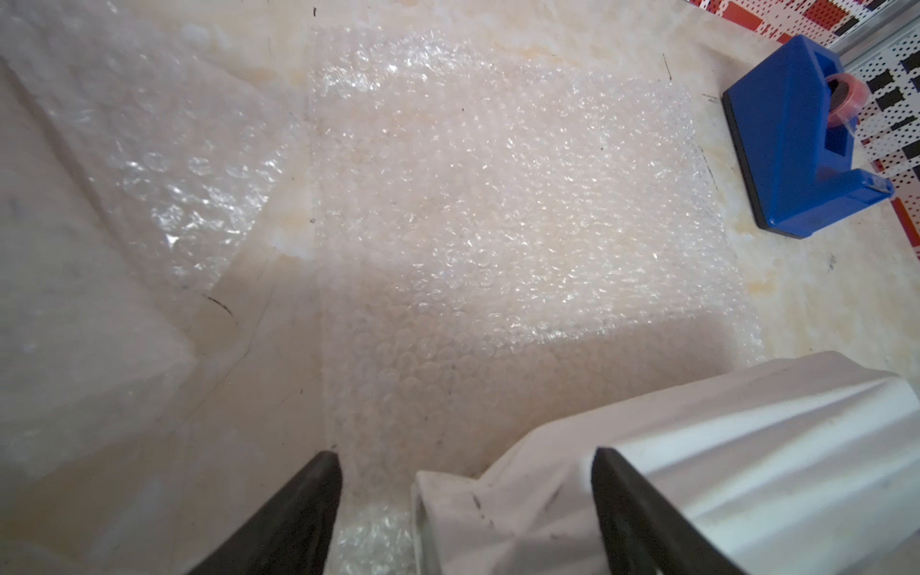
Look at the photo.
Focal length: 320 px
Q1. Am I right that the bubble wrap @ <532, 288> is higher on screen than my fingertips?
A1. yes

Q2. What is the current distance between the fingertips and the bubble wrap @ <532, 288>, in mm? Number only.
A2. 113

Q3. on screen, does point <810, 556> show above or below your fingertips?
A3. below

